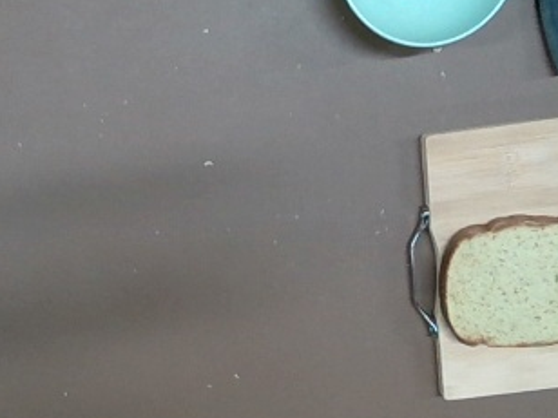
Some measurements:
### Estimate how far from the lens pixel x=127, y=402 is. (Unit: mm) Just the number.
627

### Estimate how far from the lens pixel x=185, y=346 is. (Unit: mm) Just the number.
618

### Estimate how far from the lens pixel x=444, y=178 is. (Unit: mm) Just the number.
595

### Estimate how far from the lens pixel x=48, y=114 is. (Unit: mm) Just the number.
571

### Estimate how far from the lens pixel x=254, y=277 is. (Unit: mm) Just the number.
609

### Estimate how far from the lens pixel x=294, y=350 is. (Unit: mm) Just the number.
624

